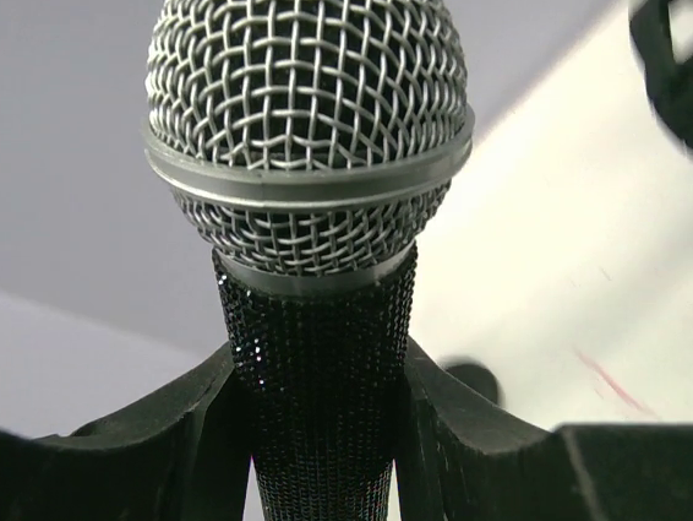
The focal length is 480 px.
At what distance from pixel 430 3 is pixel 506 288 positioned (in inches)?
23.39

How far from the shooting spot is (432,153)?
69 millimetres

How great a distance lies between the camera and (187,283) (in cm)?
73.2

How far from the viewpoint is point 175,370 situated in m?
0.739

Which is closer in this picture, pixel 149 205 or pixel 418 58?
pixel 418 58

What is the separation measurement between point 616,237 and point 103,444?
0.608 metres

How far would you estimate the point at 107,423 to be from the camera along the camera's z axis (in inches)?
2.95

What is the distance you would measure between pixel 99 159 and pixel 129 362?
28.7 cm

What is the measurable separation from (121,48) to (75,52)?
46 millimetres

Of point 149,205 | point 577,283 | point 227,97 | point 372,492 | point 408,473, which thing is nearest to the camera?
point 227,97

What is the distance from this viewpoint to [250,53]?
61 millimetres

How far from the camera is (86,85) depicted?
0.528 metres

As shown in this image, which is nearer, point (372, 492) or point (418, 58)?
point (418, 58)

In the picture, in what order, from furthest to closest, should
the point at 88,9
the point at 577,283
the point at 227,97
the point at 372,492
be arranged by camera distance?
the point at 577,283 > the point at 88,9 > the point at 372,492 > the point at 227,97

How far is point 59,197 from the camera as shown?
0.586m

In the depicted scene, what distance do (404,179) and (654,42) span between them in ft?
0.509

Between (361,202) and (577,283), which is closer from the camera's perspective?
(361,202)

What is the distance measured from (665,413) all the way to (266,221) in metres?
0.525

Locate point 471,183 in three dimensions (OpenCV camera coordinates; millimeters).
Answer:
(191, -117, 734)

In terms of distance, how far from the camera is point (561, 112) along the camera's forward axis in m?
0.682

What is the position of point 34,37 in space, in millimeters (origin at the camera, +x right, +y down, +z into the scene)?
(-314, -224, 486)

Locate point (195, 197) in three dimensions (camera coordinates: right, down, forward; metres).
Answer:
(-0.020, -0.008, 0.065)

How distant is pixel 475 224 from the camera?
2.284ft
